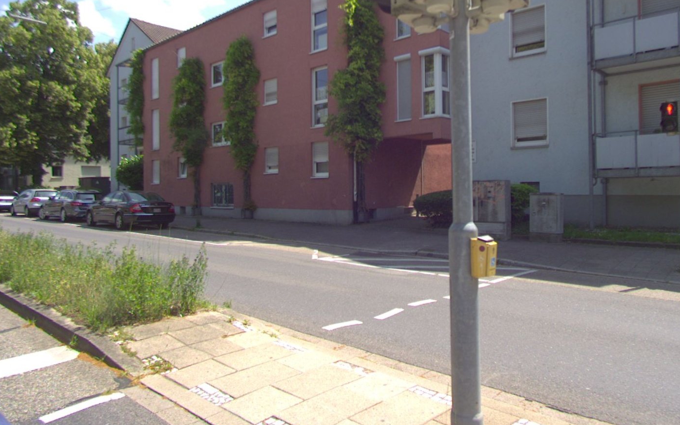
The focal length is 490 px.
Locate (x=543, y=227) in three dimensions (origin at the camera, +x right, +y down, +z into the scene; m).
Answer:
(5.02, 0.35, 11.69)

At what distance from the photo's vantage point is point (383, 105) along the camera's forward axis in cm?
1693

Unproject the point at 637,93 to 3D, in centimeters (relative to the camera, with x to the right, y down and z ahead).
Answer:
(793, -307, 1222)

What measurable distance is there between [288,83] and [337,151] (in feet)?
12.8

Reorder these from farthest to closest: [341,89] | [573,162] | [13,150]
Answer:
[13,150] → [341,89] → [573,162]

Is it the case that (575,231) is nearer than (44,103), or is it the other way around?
(575,231)

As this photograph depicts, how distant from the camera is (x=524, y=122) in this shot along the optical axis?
1456cm

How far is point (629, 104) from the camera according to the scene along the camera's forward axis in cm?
1237

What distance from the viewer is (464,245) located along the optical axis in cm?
1205

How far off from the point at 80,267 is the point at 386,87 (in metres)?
11.7

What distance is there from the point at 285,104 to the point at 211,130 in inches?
226

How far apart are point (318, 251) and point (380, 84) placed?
723 cm

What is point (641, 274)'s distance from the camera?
8246 mm

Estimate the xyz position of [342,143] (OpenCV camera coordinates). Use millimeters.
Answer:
(120, -2347, 16879)

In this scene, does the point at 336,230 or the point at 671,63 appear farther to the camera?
the point at 336,230

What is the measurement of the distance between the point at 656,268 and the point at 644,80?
609cm

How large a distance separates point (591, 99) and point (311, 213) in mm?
10433

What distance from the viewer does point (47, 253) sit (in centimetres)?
941

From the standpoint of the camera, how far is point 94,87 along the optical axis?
4075cm

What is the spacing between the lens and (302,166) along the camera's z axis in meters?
18.8

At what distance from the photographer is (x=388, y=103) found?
16769mm

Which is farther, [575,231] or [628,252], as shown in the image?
[575,231]

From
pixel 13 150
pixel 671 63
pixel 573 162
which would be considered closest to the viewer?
pixel 671 63
